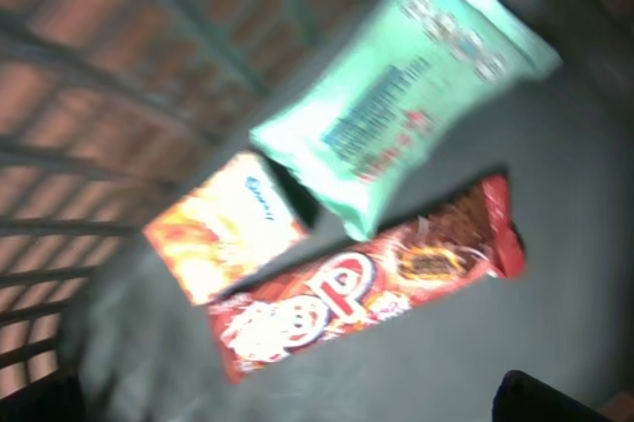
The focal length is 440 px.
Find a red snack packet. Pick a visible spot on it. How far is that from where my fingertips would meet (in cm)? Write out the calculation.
Where the fingertips would meet: at (280, 394), depth ≈ 9.5 cm
Red snack packet: at (357, 287), depth ≈ 22.7 cm
Ahead = object depth - fingertip depth = 22.7 - 9.5 = 13.2 cm
Right of the fingertips ≈ 3.9 cm
Down from the fingertips ≈ -0.9 cm
Distance = √(ahead² + right² + down²) = √(13.2² + 3.9² + (-0.9)²) = 13.8 cm
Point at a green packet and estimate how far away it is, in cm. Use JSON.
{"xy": [437, 54], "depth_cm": 19.9}
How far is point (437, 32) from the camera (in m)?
0.20
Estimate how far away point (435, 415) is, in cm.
23.8
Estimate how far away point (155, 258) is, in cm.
26.6
